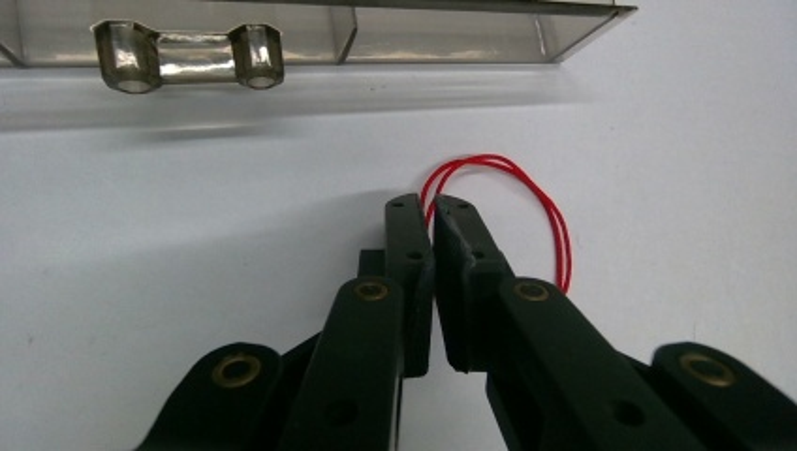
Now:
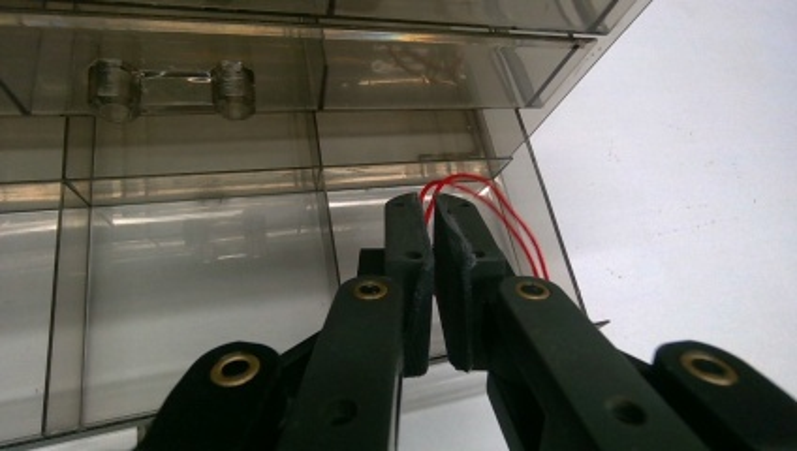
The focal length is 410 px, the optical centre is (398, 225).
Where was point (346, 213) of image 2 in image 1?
out of view
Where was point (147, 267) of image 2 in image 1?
out of view
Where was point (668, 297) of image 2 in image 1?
[677, 52]
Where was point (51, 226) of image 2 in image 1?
out of view
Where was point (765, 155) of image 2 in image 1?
out of view
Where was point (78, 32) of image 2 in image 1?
out of view
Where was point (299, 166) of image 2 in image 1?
out of view
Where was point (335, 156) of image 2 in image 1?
out of view
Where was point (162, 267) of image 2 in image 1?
out of view
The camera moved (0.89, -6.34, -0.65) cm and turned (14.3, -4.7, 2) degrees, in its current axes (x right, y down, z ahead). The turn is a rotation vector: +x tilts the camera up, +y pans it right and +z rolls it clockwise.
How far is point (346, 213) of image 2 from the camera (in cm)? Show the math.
In image 1: out of view, so can't triangulate
Depth by eye ≈ 15.1 cm
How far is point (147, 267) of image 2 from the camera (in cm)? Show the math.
In image 1: out of view, so can't triangulate
Depth by eye ≈ 12.7 cm
